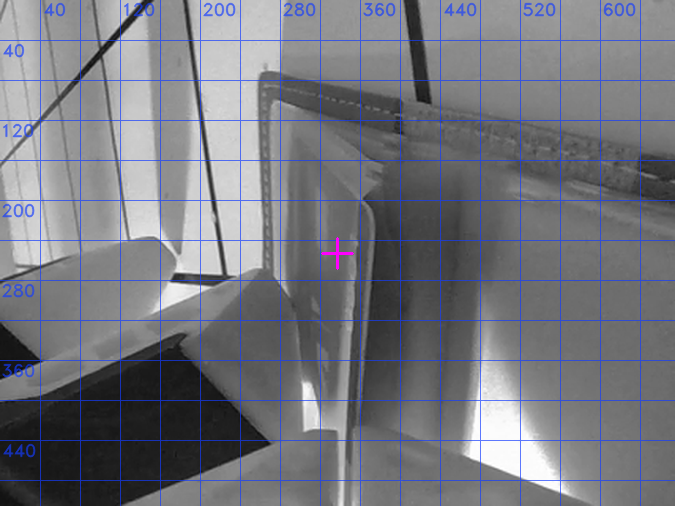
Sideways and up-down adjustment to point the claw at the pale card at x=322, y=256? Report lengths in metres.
Move 0.004 m left and 0.012 m up.
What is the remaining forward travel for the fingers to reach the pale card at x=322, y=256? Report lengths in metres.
Approximately 0.041 m.
